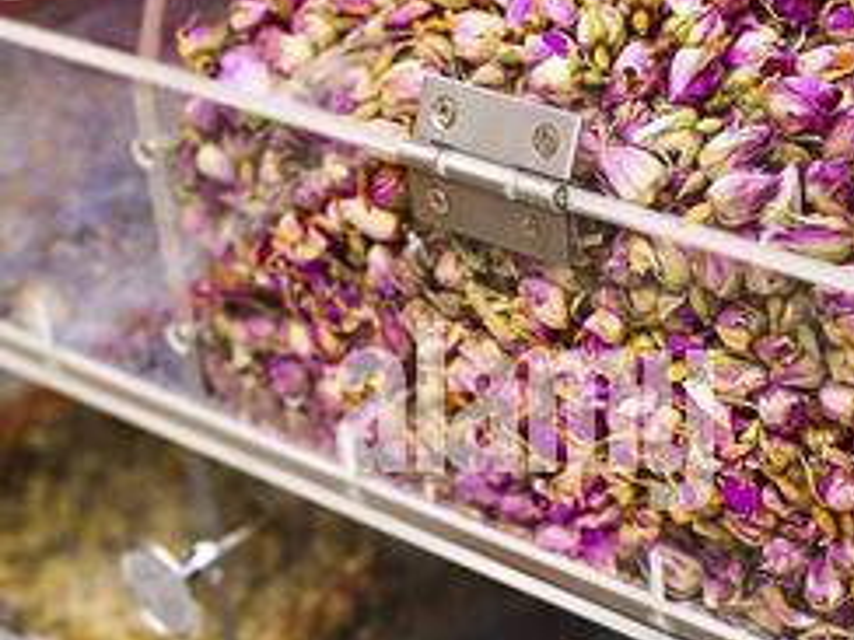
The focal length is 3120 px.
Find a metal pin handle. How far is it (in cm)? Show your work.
Pixel: (173, 582)
Edges: (138, 613), (257, 522)
Apparent size = sqrt((257 - 138)**2 + (613 - 522)**2) = 150 px
Physical size ~ 4.3 cm
Depth = focal length * physical size / apparent size = 3120 * 4.3 / 150 = 89.4 cm
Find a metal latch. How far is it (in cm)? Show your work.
Pixel: (495, 169)
Edges: (421, 99), (572, 243)
Apparent size = sqrt((572 - 421)**2 + (243 - 99)**2) = 209 px
Physical size ~ 4.8 cm
Depth = focal length * physical size / apparent size = 3120 * 4.8 / 209 = 71.7 cm
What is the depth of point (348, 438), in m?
0.808
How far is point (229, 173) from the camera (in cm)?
78.8
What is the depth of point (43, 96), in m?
0.827
